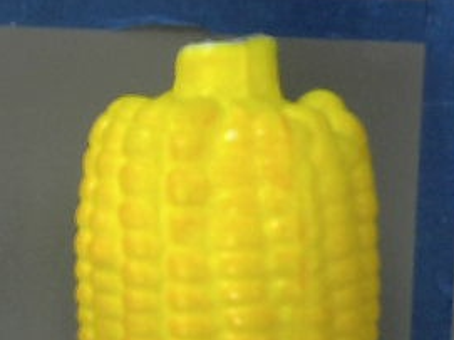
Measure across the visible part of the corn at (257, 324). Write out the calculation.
Actual span ≈ 4.9 cm
Opposite edges: (79, 324), (376, 324)
Span in pixels = 376 − 79 = 297 px
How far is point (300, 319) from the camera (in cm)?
11.8
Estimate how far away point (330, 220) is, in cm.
12.0
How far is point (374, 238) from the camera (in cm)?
12.7
